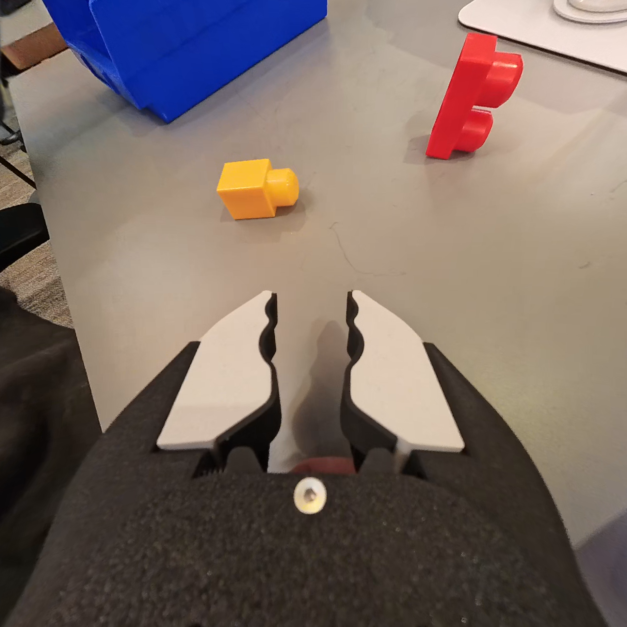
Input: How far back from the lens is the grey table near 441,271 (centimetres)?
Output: 17.7
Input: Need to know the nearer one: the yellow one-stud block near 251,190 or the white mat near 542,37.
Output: yellow one-stud block
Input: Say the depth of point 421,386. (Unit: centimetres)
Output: 7.6
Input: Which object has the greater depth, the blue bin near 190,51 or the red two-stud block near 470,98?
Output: blue bin
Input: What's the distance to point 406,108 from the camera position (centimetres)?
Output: 25.1
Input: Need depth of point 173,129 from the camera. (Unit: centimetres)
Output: 30.7
